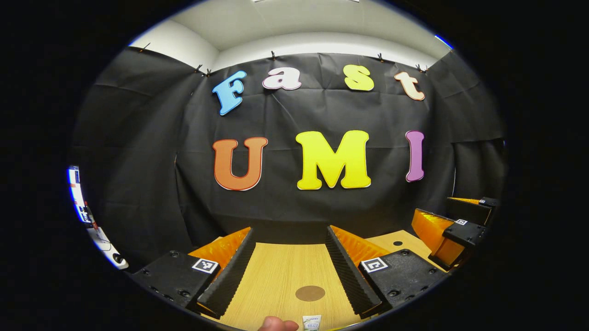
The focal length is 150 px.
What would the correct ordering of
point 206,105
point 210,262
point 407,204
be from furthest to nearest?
point 206,105 > point 407,204 > point 210,262

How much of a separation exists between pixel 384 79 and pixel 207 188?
1.305 metres

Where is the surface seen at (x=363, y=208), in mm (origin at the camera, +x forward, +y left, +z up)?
(626, -335, -211)

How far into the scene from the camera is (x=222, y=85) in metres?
0.708

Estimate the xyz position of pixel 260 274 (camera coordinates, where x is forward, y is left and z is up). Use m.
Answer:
(0.397, 0.121, -0.429)

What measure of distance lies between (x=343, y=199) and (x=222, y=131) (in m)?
0.728

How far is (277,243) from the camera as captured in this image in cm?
64.6

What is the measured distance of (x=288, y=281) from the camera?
0.364 m

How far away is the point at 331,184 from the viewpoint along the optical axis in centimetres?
64.7

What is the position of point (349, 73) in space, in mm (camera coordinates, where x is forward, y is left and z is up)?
(666, -339, 666)

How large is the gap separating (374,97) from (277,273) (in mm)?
1065

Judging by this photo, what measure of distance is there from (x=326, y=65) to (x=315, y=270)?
47.82 inches

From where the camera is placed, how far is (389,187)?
1.978 feet

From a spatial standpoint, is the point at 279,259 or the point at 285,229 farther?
the point at 285,229

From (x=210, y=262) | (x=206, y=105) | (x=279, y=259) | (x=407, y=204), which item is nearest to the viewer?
(x=210, y=262)

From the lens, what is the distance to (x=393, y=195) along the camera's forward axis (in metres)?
0.608

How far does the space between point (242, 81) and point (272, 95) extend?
0.262m

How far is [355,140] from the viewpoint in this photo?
2.120ft

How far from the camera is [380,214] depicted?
618 millimetres

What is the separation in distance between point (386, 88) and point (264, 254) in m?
1.228

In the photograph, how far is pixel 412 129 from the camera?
0.569 metres

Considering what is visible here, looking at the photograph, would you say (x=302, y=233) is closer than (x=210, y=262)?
No

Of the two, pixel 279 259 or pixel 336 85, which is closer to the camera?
pixel 279 259
